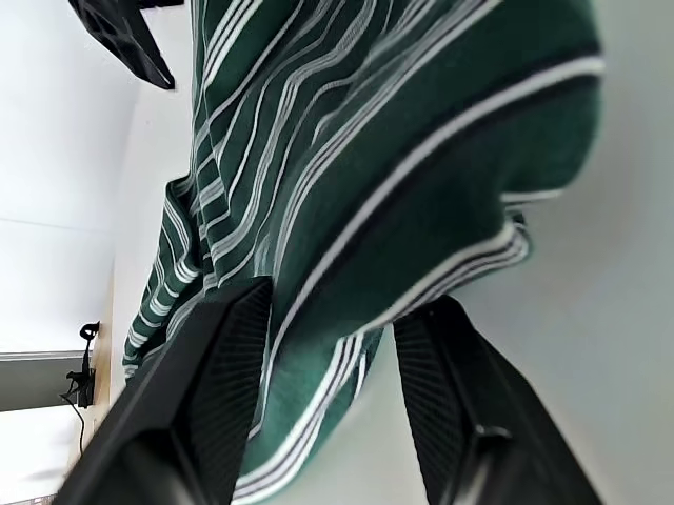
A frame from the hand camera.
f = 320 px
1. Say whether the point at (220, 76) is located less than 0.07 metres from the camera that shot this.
No.
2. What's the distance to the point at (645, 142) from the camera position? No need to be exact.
0.07 metres.
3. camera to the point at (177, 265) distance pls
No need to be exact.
0.23 metres.
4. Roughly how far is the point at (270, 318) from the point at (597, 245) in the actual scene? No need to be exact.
0.09 metres.
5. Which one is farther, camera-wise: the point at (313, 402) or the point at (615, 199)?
The point at (313, 402).
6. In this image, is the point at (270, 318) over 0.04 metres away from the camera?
Yes.
